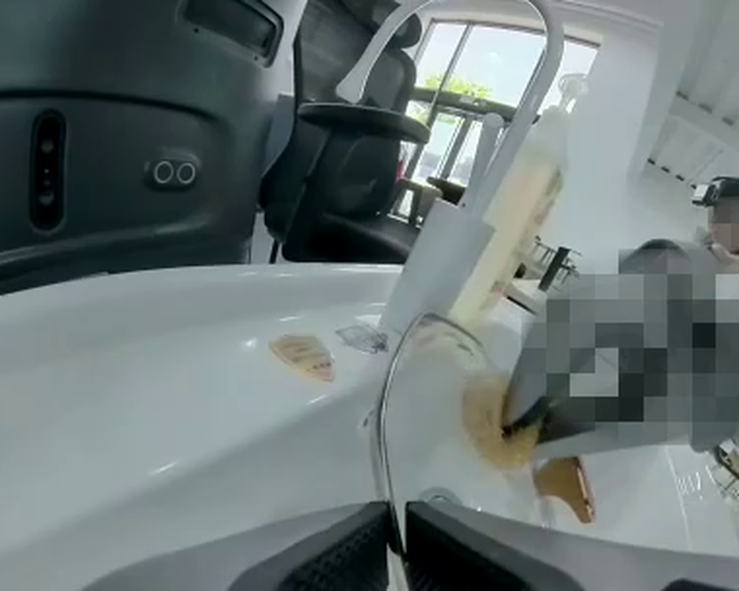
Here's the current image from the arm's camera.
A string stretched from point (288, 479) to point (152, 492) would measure 8 centimetres.
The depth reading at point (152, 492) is 8 centimetres.
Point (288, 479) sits 14 centimetres from the camera.
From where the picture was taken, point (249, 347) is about 17 centimetres away.
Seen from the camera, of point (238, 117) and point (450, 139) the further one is point (450, 139).
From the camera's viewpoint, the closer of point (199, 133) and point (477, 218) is point (477, 218).
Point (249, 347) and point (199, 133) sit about 24 centimetres from each other.
